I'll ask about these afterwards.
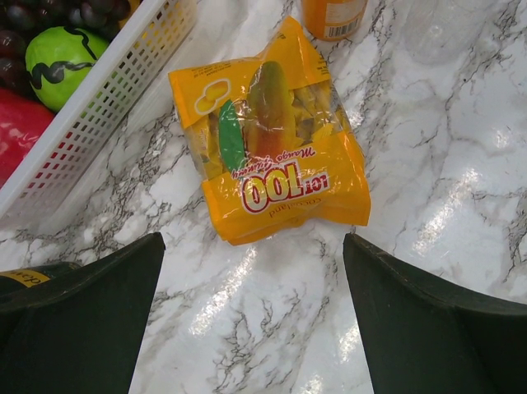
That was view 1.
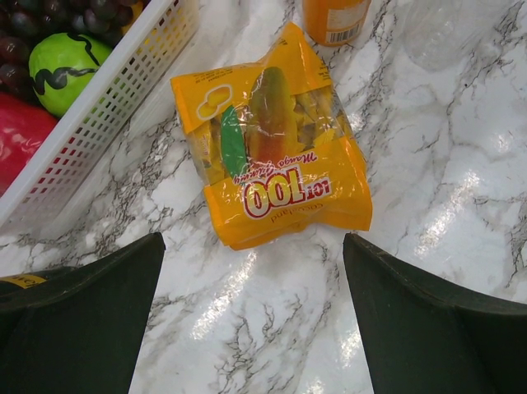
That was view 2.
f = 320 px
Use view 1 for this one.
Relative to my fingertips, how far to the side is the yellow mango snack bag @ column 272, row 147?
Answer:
right: 1.1 cm
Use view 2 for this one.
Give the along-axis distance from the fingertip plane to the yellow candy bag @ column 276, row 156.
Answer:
10.5 cm
